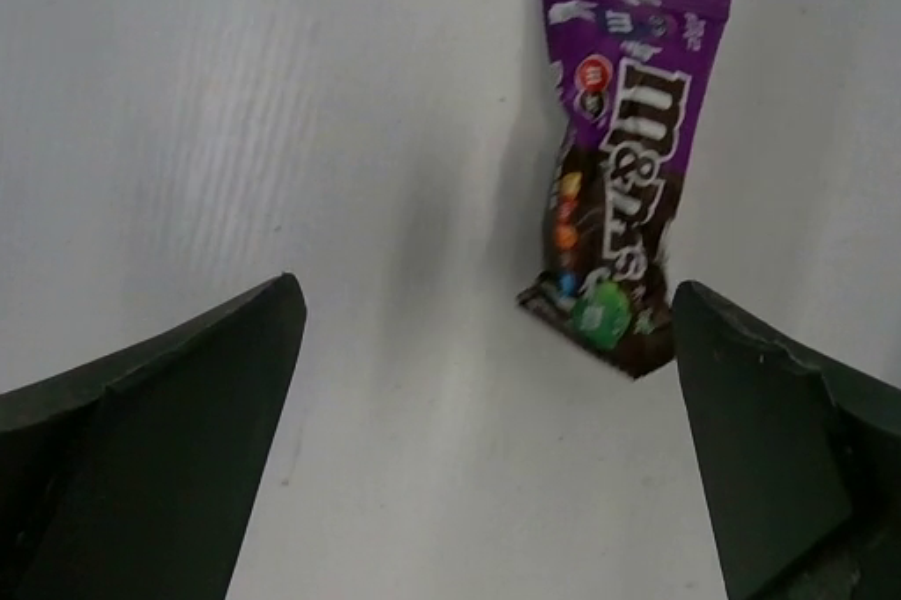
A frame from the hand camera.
Is the purple-and-dark snack @ 632,27 located on the left relative to the gripper in this image?
A) No B) Yes
=> A)
how much further does the gripper need to advance to be level with the purple-and-dark snack @ 632,27
A) 10 cm B) 21 cm C) 45 cm D) 5 cm
=> A)
